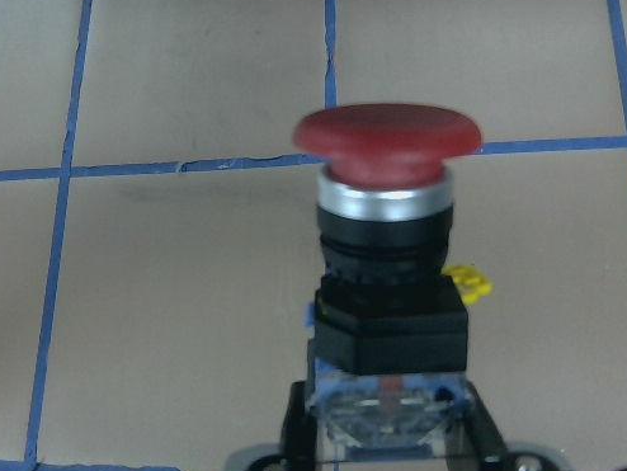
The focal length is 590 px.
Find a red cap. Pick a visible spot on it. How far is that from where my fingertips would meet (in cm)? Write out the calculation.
Where the fingertips would meet: pixel (381, 417), depth ≈ 16.0 cm
Red cap: pixel (378, 146), depth ≈ 12.1 cm
Forward = object depth − fingertip depth = 12.1 − 16.0 = -3.9 cm
Right of the fingertips ≈ -0.4 cm
Down from the fingertips ≈ -7.0 cm
Straight-line distance = √(forward² + right² + down²) = √((-3.9)² + (-0.4)² + (-7.0)²) = 8.0 cm
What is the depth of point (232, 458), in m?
0.435
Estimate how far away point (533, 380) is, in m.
0.421
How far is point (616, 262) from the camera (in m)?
0.435
